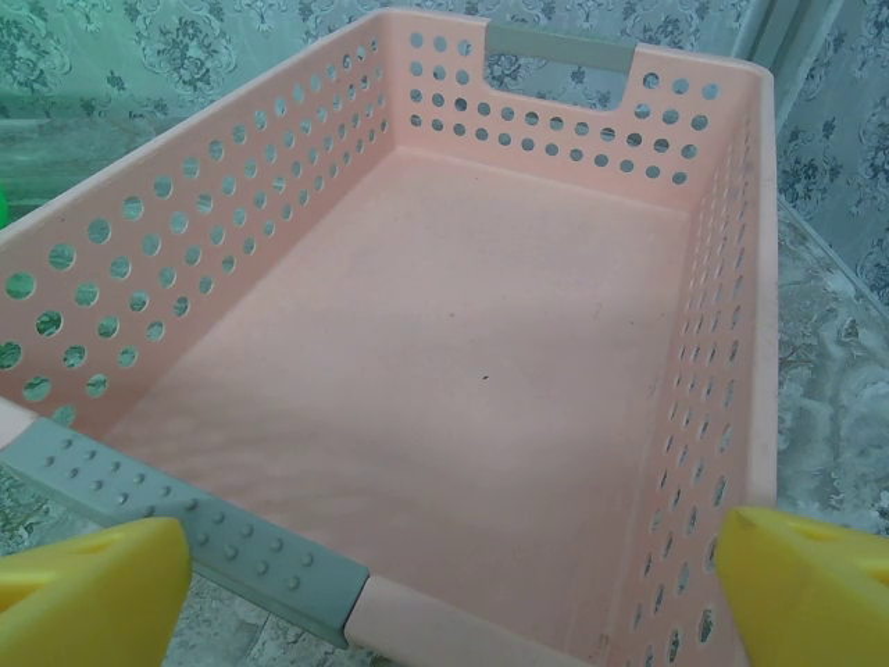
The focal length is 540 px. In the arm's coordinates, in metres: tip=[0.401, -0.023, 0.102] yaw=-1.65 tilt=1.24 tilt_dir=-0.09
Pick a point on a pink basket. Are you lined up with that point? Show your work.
Pink basket: at (489, 375)
Spot straight below the gripper: below the picture
Error right in the picture: about 0.018 m
Error up in the picture: about 0.107 m
Picture right, in the arm's axes = (cos(yaw), sin(yaw)) = (cos(-1.65), sin(-1.65)) = (-0.079, -0.997)
Picture up, in the arm's axes = (-sin(yaw), cos(yaw)) = (0.997, -0.079)
Move = error right * picture right + error up * picture up = 0.018 * (-0.079, -0.997) + 0.107 * (0.997, -0.079) = (0.105, -0.026) m
Goal = tip + move = (0.401, -0.023) + (0.105, -0.026) = (0.506, -0.049) m
Distance to move = sqrt(0.105^2 + (-0.026)^2) = 0.108 m
Lined up (within 0.02 m)? 0.108 >= 0.02, so no
